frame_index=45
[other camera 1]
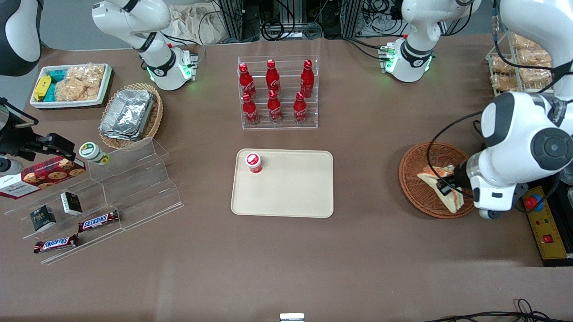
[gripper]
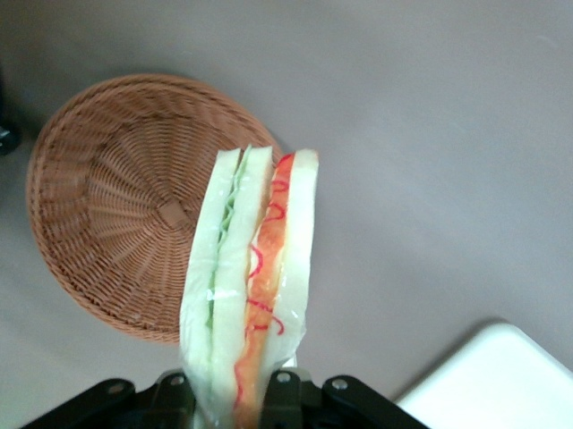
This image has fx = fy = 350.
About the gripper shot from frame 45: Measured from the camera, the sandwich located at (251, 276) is 12.7 cm away.
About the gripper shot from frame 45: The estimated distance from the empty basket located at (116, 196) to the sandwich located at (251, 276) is 33.8 cm.
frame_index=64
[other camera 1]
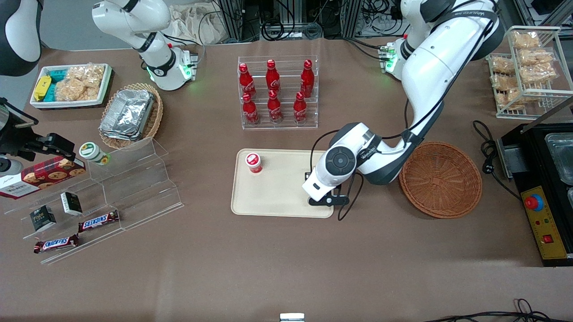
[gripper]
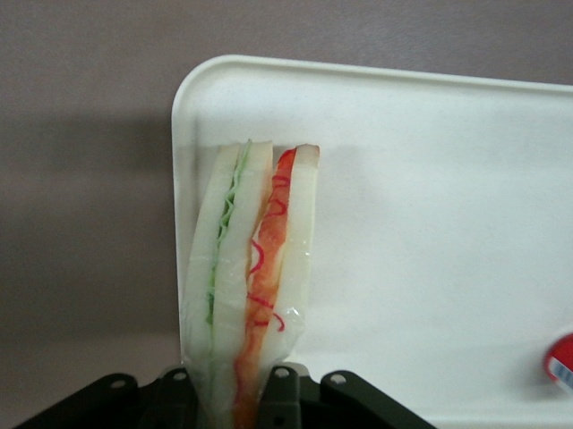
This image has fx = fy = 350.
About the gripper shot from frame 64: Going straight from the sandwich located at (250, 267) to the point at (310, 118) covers 10.6 cm.
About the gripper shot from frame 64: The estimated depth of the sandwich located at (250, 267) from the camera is 12.9 cm.
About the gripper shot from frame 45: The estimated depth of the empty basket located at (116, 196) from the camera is 40.3 cm.
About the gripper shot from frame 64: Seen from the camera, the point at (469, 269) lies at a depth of 23.9 cm.
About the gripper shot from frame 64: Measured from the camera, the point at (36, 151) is 19.8 cm away.
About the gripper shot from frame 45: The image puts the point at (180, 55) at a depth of 37.1 cm.
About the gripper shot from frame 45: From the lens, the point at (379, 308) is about 43.4 cm away.
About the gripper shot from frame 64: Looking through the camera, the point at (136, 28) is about 18.1 cm away.
